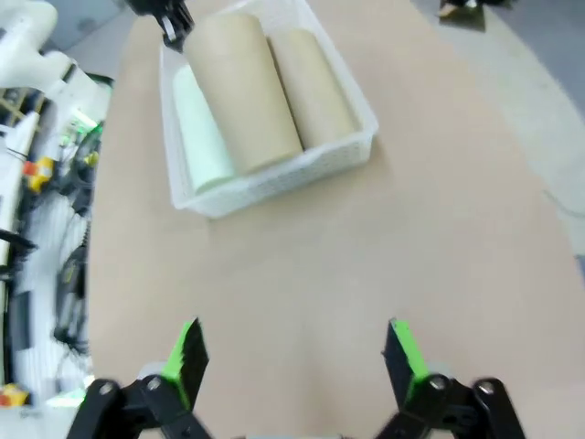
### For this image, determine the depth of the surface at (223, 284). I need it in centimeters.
35.2

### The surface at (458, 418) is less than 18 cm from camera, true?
Yes

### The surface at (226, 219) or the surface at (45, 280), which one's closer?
surface at (226, 219)

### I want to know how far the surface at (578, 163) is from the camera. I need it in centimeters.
104.1

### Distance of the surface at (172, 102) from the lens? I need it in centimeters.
37.6

